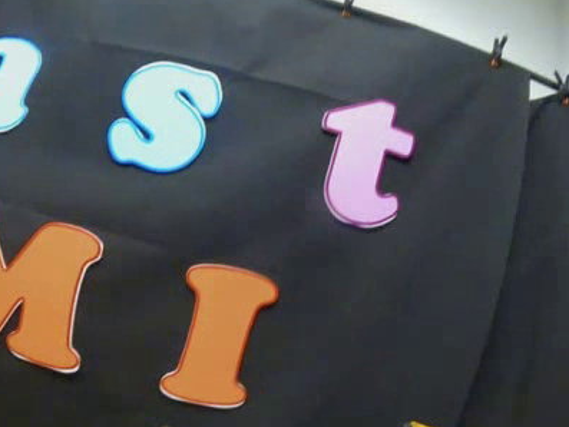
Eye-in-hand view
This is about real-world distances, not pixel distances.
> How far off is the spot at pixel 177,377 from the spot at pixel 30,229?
34.7 cm.
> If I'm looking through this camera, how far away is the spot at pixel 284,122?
72.0 cm.
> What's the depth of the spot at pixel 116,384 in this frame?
65.8 cm.
